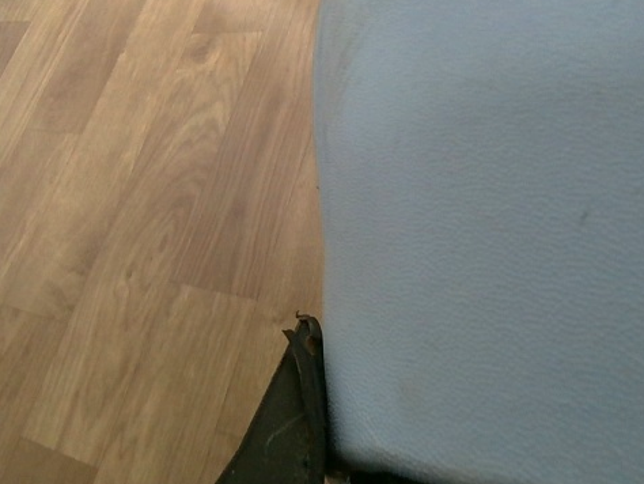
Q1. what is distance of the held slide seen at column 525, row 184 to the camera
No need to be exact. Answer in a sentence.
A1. From the viewpoint of this photo, the held slide seen at column 525, row 184 is 6 centimetres away.

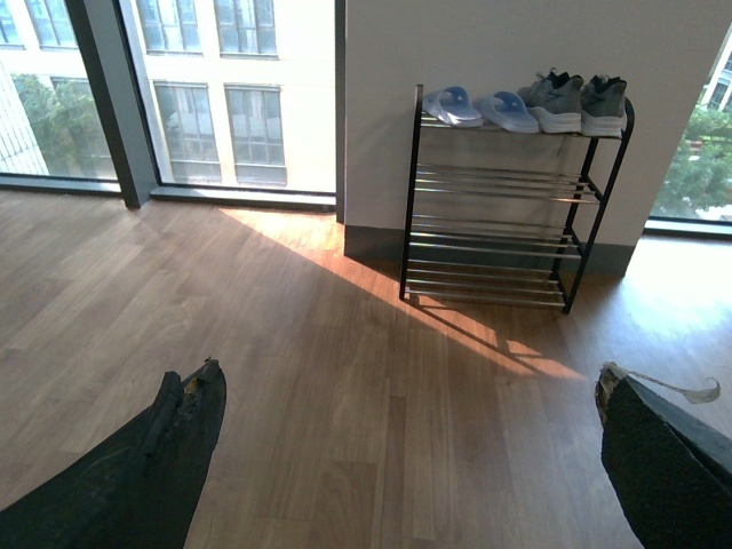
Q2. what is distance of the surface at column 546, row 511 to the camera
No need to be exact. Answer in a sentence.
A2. From the viewpoint of this photo, the surface at column 546, row 511 is 79 centimetres away.

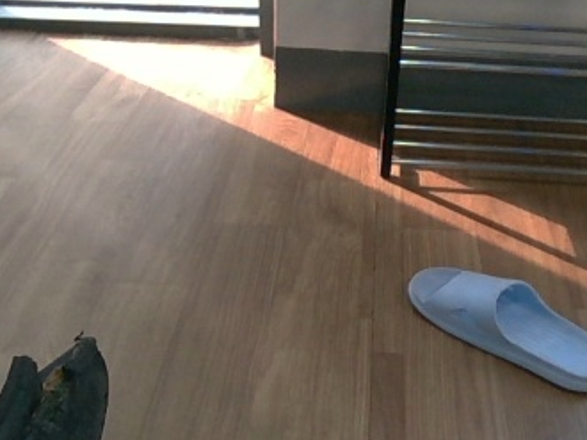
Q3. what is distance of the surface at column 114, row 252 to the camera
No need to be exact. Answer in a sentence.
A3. From the viewpoint of this photo, the surface at column 114, row 252 is 96 centimetres away.

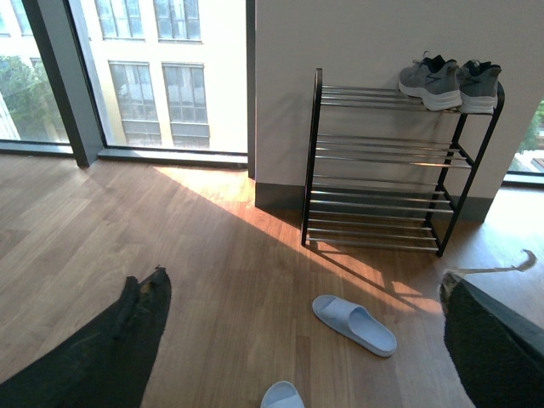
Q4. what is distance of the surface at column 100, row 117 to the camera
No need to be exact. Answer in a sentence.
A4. From the viewpoint of this photo, the surface at column 100, row 117 is 163 centimetres away.

